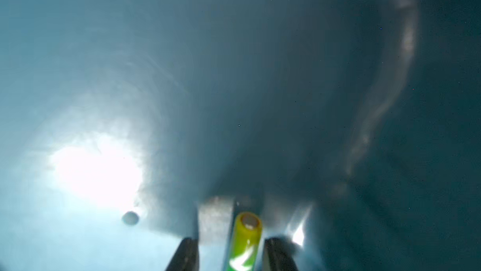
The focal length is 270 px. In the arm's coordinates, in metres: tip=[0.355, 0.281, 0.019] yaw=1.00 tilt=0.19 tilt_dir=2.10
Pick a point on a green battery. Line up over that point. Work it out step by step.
Green battery: pixel (239, 270)
Where the gripper would land: (224, 245)
Gap right in the picture ≈ 0.005 m
Gap up in the picture ≈ -0.008 m
Picture right, in the arm's axes = (cos(yaw), sin(yaw)) = (cos(1.00), sin(1.00)) = (0.540, 0.841)
Picture up, in the arm's axes = (-sin(yaw), cos(yaw)) = (-0.841, 0.540)
Move = gap right × picture right + gap up × picture up = 0.005 × (0.540, 0.841) + (-0.008) × (-0.841, 0.540) = (0.009, 0.000) m
Goal = tip + move = (0.355, 0.281) + (0.009, 0.000) = (0.364, 0.281) m
Length of the move = √(0.009² + 0.000²) = 0.009 m
Lined up before moving (within 0.02 m)? 0.009 < 0.02, so yes
